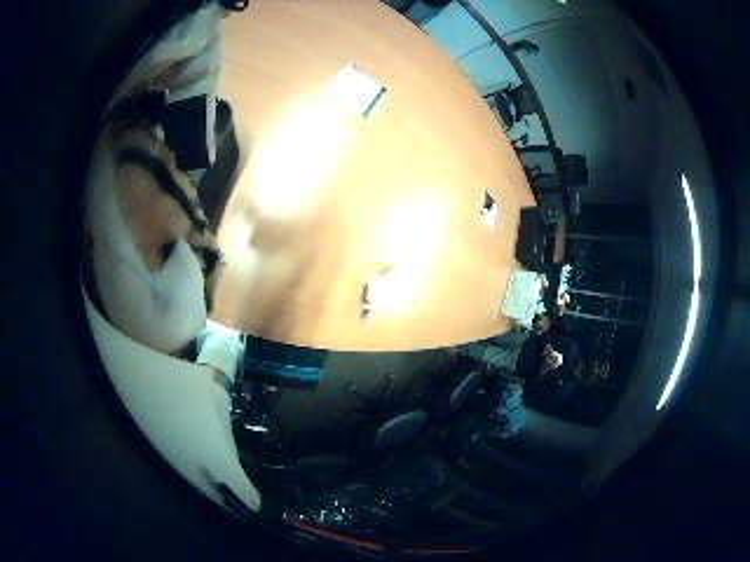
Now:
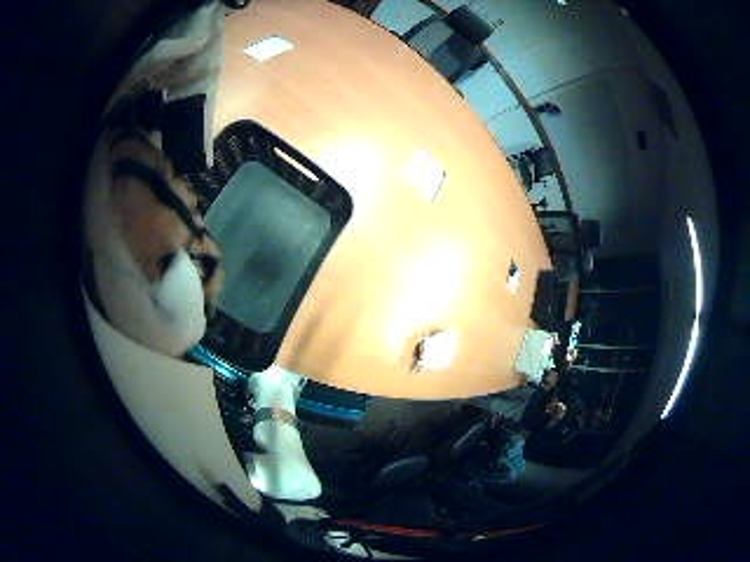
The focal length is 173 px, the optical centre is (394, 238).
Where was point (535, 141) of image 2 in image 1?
[513, 79]
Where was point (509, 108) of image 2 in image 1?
[483, 46]
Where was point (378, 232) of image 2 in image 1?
[295, 156]
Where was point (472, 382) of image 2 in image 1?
[454, 329]
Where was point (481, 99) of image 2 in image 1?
[450, 36]
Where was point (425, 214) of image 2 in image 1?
[358, 132]
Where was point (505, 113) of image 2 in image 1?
[478, 51]
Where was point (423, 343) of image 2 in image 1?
[368, 284]
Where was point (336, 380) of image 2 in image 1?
[275, 334]
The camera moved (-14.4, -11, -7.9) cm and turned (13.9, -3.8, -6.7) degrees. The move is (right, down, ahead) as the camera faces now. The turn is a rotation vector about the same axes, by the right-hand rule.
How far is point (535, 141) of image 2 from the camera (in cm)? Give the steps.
Same point in image 1: (513, 79)
Lens distortion: too large to triangulate
Depth ≈ 193.9 cm
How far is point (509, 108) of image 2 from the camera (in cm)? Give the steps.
Same point in image 1: (483, 46)
Lens distortion: too large to triangulate
Depth ≈ 185.6 cm
